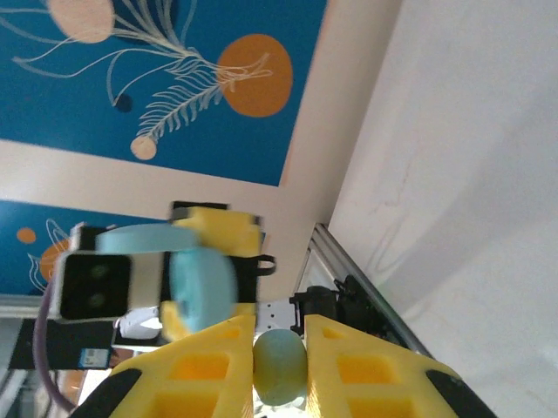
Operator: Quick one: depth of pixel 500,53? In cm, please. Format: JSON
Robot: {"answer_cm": 44}
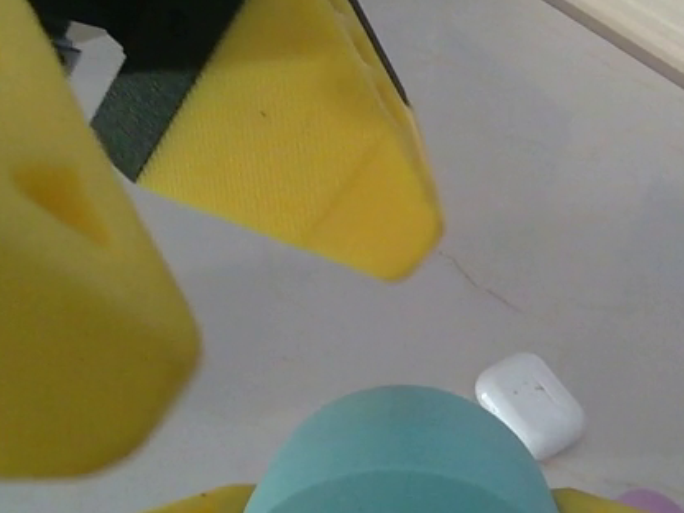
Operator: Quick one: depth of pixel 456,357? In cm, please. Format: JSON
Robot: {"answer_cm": 38}
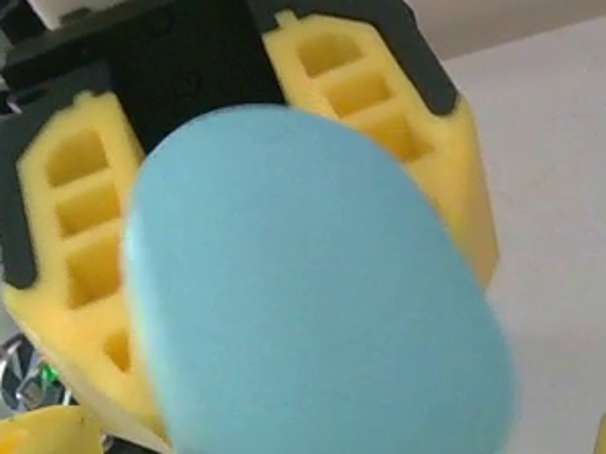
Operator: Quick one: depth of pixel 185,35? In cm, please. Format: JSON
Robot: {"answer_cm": 16}
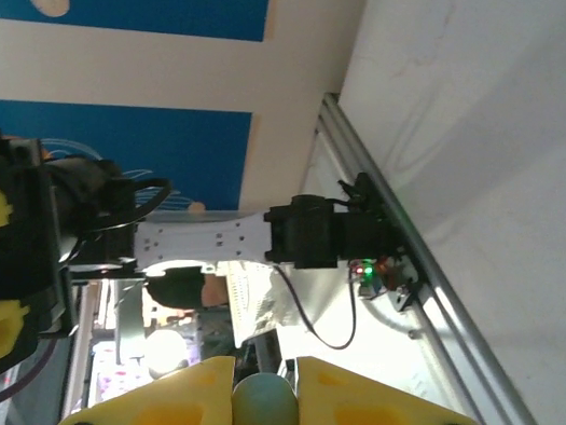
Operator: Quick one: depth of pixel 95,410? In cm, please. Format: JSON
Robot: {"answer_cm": 6}
